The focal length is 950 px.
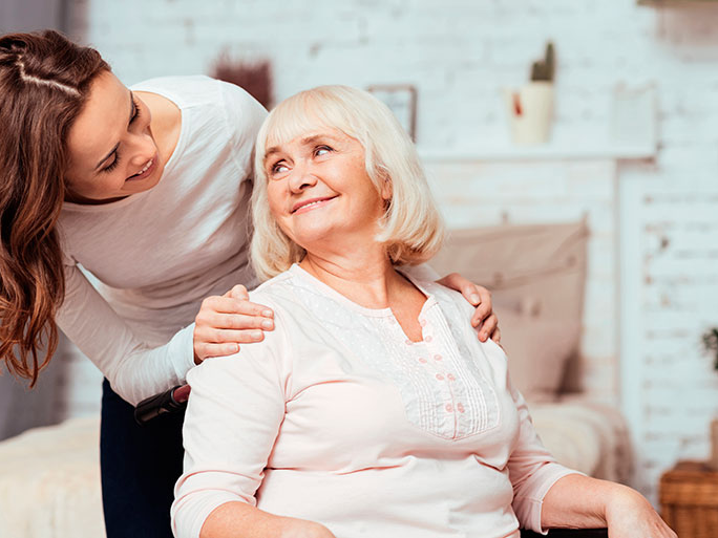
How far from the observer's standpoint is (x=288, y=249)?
161 centimetres

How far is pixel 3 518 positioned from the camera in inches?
80.6

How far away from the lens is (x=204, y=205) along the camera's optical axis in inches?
67.5

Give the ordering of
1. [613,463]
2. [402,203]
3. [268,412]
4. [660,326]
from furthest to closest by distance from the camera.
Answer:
[660,326] → [613,463] → [402,203] → [268,412]

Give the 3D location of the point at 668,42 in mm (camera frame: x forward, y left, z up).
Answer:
(3614, -1170, 858)

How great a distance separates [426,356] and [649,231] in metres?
2.45

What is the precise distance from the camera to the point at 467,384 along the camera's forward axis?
1.41 m

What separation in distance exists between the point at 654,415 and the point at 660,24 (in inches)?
58.5

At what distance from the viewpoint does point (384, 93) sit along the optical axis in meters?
3.82

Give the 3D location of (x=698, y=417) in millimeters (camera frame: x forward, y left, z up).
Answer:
(3590, -1277, -561)

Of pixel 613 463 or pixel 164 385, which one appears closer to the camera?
pixel 164 385

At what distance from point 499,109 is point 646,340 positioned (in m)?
1.06

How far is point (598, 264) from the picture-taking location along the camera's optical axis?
3628 mm

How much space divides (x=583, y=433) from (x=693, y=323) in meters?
1.08

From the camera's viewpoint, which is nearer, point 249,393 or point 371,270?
point 249,393

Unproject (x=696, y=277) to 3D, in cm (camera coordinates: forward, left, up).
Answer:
(359, -127, -3)

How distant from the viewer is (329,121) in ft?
4.92

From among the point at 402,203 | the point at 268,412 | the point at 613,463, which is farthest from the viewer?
the point at 613,463

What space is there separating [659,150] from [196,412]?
2775 millimetres

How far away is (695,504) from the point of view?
302 cm

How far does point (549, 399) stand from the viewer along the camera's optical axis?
343 centimetres

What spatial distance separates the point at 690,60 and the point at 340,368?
2.77m

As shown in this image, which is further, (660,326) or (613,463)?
(660,326)
